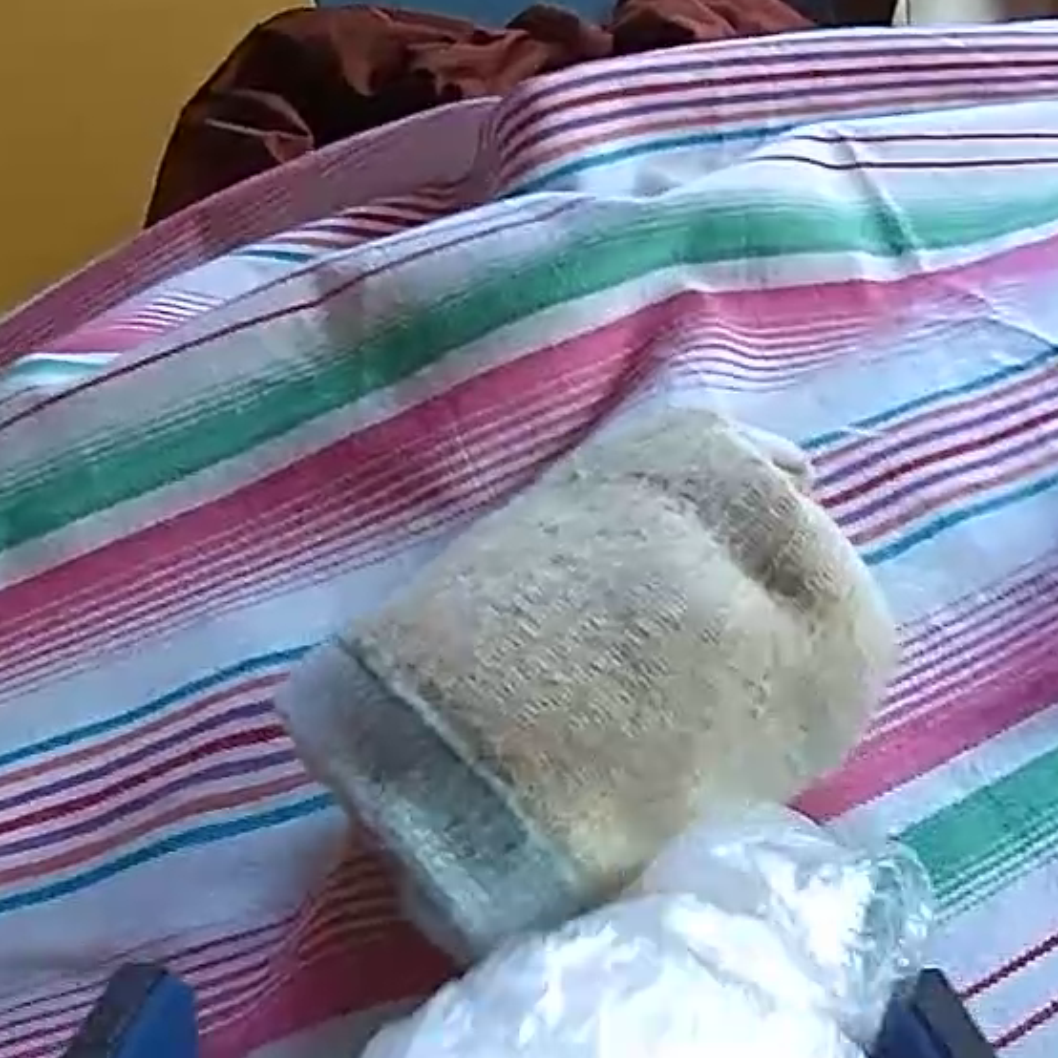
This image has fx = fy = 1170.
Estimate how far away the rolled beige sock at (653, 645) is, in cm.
13.7
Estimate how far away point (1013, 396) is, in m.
0.21
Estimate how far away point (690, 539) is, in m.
0.14
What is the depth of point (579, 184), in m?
0.25
